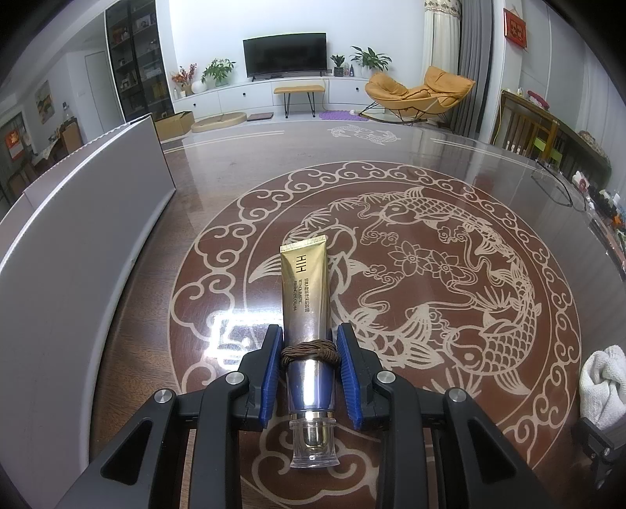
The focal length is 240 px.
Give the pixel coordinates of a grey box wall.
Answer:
(78,235)

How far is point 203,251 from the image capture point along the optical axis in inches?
7.13

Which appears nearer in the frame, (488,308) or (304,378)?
(304,378)

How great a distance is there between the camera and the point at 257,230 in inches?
7.62

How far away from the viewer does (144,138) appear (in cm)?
16.5

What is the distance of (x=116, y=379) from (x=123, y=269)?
88 mm

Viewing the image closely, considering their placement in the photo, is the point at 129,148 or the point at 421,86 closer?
the point at 129,148

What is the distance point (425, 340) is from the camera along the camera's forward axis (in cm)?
12.7

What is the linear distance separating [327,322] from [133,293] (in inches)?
6.10

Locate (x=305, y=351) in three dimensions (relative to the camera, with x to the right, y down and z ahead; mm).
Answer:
(0, 36, 103)

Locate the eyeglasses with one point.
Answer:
[556,188]

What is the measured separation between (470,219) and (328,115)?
2415 millimetres

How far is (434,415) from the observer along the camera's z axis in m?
0.061

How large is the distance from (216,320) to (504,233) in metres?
0.274

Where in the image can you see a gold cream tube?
(305, 290)

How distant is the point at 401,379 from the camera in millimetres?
75

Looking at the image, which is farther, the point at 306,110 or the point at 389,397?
the point at 306,110

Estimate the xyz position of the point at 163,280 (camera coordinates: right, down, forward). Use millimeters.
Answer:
(-112, 7, 165)

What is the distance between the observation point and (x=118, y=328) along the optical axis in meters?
0.137

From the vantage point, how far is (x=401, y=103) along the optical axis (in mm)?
1320
